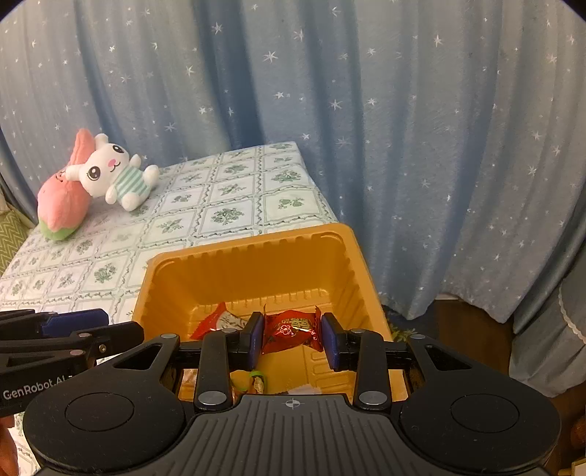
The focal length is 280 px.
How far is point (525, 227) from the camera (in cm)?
70.2
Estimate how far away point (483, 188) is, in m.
0.719
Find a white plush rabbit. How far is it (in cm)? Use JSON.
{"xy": [114, 176], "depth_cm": 45.1}
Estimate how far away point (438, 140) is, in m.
0.564
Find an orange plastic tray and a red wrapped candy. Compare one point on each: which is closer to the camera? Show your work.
Orange plastic tray: at (256, 242), depth ≈ 27.7 cm
Red wrapped candy: at (291, 328), depth ≈ 13.6 cm
Comparison: 13.6 < 27.7
Answer: red wrapped candy
